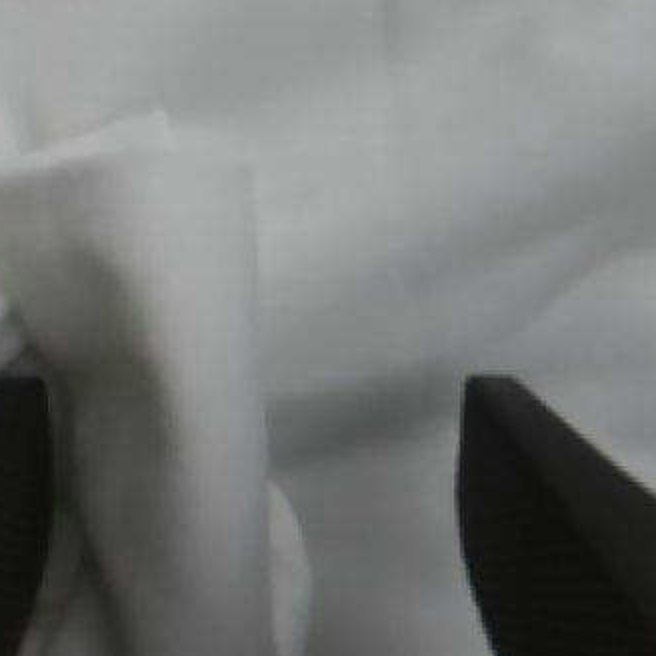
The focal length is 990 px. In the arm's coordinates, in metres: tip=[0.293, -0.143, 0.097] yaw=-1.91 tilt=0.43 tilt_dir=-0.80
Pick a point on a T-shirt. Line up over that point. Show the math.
T-shirt: at (143, 277)
Spot straight below the gripper: (241, 420)
Offset right in the image ≈ -0.014 m
Offset up in the image ≈ 0.022 m
Image right, in the arm's axes = (cos(yaw), sin(yaw)) = (cos(-1.91), sin(-1.91)) = (-0.333, -0.943)
Image up, in the arm's axes = (-sin(yaw), cos(yaw)) = (0.943, -0.333)
Move = offset right × image right + offset up × image up = -0.014 × (-0.333, -0.943) + 0.022 × (0.943, -0.333) = (0.025, 0.006) m
New position = tip + move = (0.293, -0.143) + (0.025, 0.006) = (0.318, -0.137) m
Distance to move = √(0.025² + 0.006²) = 0.026 m
Lined up before moving (within 0.02 m)? 0.026 ≥ 0.02, so no
